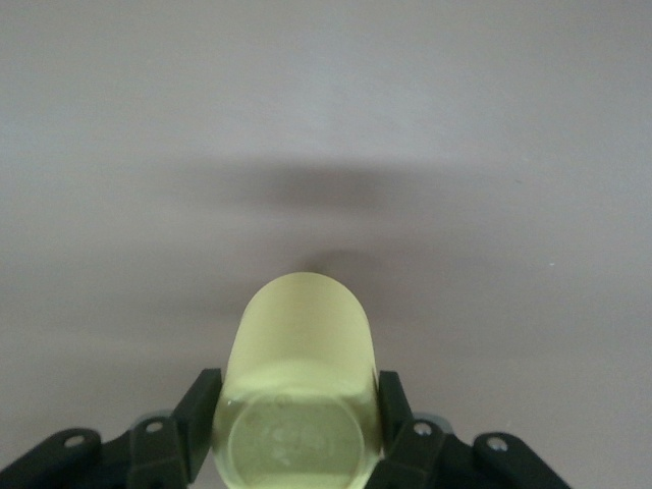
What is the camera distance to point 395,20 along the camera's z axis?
0.26 m

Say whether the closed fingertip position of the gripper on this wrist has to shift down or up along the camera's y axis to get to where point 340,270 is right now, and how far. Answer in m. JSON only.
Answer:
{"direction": "up", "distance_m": 0.041}

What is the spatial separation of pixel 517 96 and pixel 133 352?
13.80 inches

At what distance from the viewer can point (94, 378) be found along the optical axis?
324 millimetres

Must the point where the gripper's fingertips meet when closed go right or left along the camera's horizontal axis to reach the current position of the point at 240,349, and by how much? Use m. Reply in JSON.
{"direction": "left", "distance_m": 0.021}

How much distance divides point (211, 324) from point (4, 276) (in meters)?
0.17

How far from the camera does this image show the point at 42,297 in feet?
1.01

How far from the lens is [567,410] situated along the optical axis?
0.32 metres

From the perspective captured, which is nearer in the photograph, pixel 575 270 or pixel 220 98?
pixel 220 98

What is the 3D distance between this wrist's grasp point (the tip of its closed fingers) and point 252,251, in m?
0.15

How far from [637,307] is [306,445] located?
12.11 inches

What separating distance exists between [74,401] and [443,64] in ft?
1.29

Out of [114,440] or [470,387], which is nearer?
[114,440]

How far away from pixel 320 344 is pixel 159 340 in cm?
22.5

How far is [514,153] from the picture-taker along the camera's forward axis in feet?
0.92

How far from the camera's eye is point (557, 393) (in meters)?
0.32

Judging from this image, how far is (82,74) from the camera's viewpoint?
274 millimetres

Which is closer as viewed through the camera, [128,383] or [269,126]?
[269,126]

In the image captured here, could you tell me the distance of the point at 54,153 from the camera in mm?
285

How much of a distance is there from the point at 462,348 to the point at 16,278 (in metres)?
0.35

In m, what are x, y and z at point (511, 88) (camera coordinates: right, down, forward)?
(0.128, -0.110, 0.272)

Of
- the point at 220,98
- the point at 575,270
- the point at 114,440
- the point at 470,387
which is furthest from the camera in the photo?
the point at 470,387

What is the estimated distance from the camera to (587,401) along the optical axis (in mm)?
322

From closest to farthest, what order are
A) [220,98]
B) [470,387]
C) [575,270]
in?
[220,98] → [575,270] → [470,387]

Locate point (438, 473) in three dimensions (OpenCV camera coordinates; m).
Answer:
(0.029, 0.059, 0.102)

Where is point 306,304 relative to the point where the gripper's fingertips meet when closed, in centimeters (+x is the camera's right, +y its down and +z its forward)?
(0.1, -3.5, 0.6)

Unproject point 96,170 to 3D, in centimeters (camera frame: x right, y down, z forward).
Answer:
(-17.1, -5.5, 28.7)
